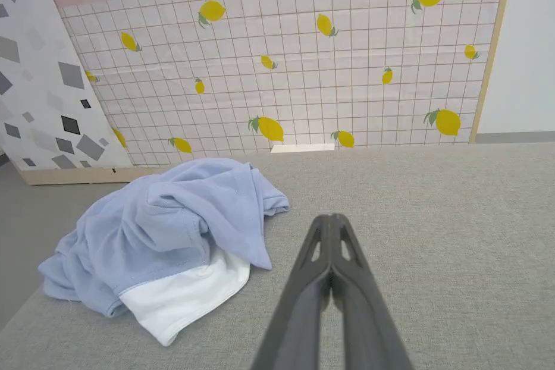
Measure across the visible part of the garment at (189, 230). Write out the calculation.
Physical size ~ 20.3 cm
Edge pixels: (87, 306), (263, 176)
Size in pixels = sqrt((263 - 87)**2 + (306 - 176)**2) = 219 px
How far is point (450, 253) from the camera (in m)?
0.278
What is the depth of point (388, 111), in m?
0.939
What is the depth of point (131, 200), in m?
0.280
